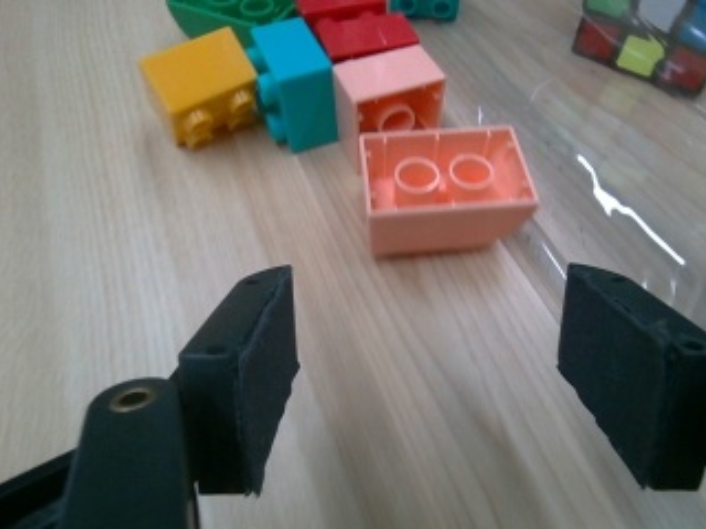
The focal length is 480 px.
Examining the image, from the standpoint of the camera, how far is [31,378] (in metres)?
0.136

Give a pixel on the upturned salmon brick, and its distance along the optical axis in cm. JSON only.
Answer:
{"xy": [444, 188], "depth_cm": 14.0}

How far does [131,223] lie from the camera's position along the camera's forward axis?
16.3 centimetres

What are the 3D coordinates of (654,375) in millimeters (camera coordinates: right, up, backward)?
(44, -16, -67)

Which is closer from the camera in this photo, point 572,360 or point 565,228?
point 572,360

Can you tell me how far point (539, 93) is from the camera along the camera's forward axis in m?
0.190

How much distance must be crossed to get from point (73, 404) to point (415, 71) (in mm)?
136

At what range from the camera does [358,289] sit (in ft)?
0.476

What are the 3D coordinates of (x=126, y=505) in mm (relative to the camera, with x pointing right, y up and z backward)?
(-23, -24, -50)

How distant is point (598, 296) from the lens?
0.267 feet

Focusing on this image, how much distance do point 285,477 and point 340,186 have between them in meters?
0.094

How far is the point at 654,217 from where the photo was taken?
0.504 feet

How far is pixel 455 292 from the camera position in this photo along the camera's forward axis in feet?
0.469

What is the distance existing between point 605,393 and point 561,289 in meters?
0.066

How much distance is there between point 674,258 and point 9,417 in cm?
19.5

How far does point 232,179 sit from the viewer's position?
17.2cm

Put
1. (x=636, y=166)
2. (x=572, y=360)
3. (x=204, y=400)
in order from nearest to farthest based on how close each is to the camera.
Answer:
(x=204, y=400) < (x=572, y=360) < (x=636, y=166)

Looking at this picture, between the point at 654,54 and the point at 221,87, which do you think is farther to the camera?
the point at 654,54

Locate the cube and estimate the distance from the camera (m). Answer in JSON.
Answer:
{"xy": [649, 49], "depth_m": 0.181}
